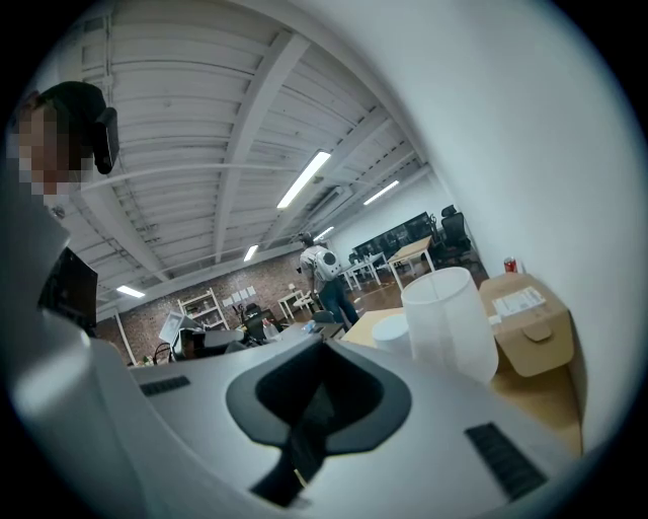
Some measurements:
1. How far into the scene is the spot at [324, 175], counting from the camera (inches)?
Approximately 88.2 inches
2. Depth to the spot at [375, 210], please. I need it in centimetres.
Approximately 464.8 centimetres
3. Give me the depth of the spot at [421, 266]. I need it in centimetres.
Approximately 358.7 centimetres
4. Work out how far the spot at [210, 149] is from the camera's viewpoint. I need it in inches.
Approximately 54.2 inches
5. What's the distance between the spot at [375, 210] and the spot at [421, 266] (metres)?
Approximately 2.220 metres
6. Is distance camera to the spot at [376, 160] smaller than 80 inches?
No
